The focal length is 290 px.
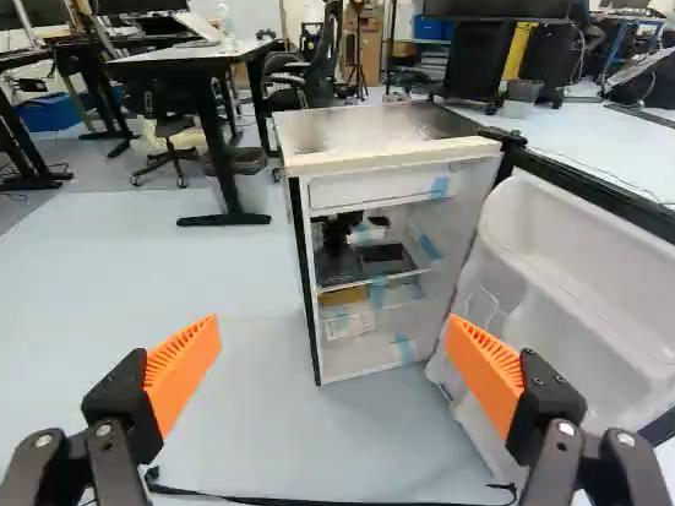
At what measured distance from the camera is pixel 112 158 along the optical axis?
271.3 centimetres

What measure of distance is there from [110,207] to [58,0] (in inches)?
53.28

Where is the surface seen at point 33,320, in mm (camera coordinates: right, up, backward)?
(-1341, -298, -1250)

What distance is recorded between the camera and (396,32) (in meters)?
4.34

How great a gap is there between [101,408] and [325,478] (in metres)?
0.91

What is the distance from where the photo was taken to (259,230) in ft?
5.69

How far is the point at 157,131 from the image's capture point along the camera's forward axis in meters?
2.04

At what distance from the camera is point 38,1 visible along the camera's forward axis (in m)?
1.71

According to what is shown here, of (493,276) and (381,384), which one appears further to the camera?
(381,384)

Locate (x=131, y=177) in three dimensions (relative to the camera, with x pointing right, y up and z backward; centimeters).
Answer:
(-159.2, 58.7, -224.7)

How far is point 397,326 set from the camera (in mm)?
1011

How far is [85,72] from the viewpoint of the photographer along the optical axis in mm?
2838

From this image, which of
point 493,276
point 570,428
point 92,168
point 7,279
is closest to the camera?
point 570,428

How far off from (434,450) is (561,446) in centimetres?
93.3

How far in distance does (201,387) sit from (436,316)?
83.0 cm

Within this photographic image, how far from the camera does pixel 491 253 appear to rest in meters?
0.60

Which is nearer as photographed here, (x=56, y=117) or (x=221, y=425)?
(x=221, y=425)

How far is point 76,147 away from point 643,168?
211.75 inches

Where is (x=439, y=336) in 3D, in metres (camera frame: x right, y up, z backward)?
(0.320, -0.262, -0.917)

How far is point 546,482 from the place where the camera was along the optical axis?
86mm

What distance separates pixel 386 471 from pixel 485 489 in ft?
0.87

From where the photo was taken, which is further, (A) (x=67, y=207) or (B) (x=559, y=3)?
(B) (x=559, y=3)

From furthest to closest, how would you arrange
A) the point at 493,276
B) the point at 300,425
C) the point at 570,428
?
the point at 300,425 > the point at 493,276 > the point at 570,428
